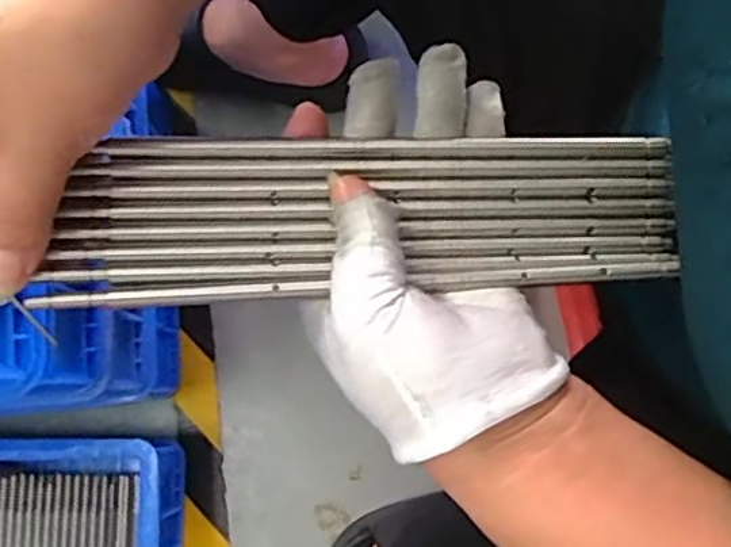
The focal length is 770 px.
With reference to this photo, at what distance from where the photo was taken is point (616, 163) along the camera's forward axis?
31.5 cm

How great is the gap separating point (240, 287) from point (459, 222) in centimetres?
9.0

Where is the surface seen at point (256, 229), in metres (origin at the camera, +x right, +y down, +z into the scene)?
(-0.041, -0.017, 0.293)

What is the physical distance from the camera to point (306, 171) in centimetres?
29.7

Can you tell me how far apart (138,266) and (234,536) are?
47.1 centimetres

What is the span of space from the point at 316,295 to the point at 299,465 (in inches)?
17.47

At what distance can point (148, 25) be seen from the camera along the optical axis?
0.24 meters

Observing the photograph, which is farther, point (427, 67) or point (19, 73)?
point (427, 67)

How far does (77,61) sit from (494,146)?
6.21 inches

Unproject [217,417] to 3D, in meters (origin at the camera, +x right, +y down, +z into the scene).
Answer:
(-0.137, 0.133, 0.713)

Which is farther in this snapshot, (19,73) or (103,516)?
(103,516)

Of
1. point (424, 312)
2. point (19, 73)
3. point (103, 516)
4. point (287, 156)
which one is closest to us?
point (19, 73)

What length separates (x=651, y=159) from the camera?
0.32 meters

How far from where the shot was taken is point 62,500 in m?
0.66

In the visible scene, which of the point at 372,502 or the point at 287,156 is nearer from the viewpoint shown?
the point at 287,156

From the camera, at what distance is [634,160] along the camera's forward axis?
316mm

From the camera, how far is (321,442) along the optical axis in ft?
2.31

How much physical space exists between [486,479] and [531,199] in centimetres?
11.5

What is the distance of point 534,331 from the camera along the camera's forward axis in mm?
280

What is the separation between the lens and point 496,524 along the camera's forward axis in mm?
262

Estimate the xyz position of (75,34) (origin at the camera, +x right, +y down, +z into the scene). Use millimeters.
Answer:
(-87, -72, 231)

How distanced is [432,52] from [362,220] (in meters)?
0.07

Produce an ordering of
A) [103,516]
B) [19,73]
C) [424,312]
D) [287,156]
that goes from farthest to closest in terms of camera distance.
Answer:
[103,516] > [287,156] > [424,312] > [19,73]
